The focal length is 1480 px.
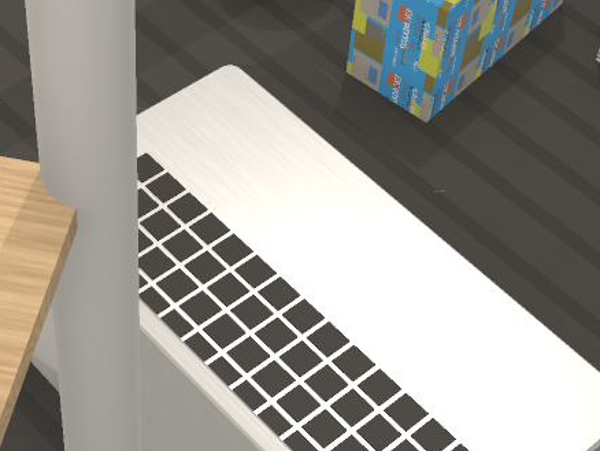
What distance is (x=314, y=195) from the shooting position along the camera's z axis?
82.8 centimetres

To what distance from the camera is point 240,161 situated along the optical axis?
840 mm

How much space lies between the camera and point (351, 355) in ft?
2.490

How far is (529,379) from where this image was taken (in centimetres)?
75.9

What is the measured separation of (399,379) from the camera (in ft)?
2.471

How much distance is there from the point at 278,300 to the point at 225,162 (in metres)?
0.102

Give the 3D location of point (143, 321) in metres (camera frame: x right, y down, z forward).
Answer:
(-0.056, 0.034, 0.529)

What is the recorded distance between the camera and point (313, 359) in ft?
2.479

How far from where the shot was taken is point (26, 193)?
0.327 m

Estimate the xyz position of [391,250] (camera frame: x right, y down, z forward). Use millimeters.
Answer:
(50, 13, 807)

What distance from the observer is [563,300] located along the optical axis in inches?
31.82

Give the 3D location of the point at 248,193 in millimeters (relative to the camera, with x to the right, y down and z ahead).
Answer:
(-29, -18, 825)

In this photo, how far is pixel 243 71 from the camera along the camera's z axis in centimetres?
88.7

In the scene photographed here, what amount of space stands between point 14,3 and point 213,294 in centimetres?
26.7
